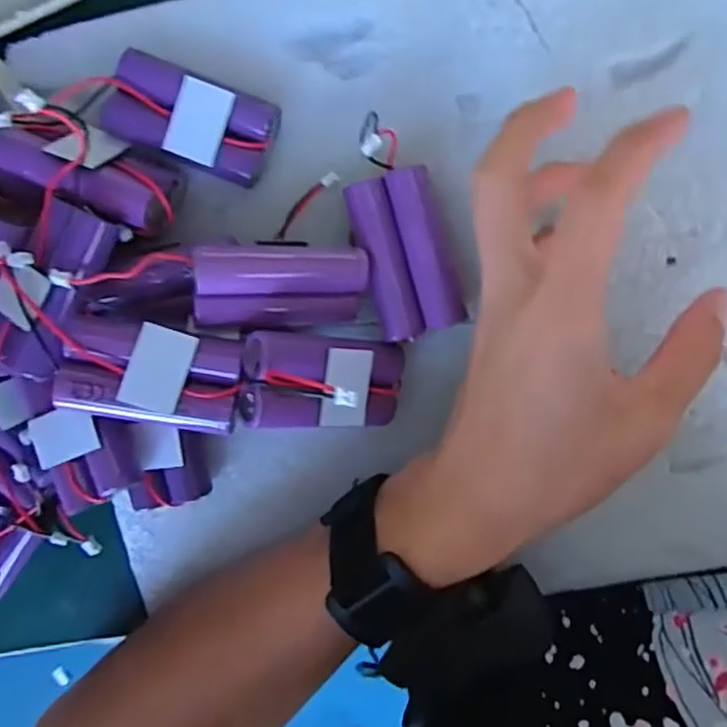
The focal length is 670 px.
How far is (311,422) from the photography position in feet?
0.833

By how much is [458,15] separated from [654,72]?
0.268ft

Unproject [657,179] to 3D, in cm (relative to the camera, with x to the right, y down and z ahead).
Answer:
(11.8, -7.4, 26.1)

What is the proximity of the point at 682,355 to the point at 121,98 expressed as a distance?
23.5 cm

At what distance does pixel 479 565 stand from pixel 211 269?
143 mm

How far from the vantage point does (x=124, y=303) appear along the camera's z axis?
0.285 metres

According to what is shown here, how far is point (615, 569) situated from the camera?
0.287m

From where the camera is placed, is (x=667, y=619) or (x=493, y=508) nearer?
(x=493, y=508)

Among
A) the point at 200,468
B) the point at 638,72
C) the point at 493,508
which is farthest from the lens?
the point at 200,468

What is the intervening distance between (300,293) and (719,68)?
0.186m

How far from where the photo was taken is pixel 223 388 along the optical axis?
0.253 meters

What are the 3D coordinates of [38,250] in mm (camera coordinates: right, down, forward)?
(-123, -43, 256)

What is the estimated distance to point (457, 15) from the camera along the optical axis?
264mm

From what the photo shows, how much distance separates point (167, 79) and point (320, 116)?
6.3 cm

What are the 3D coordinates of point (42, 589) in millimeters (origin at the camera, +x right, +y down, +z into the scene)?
(-159, 112, 342)

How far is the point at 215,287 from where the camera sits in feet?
0.819

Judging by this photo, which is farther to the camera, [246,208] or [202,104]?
[246,208]

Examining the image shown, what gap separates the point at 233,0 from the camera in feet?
0.903

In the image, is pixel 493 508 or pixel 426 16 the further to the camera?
pixel 426 16

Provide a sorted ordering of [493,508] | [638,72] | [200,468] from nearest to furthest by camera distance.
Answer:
[493,508] → [638,72] → [200,468]

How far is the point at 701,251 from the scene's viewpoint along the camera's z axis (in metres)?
0.264

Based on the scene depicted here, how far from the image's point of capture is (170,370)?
24.6 centimetres

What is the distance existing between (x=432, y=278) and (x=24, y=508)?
0.206 m
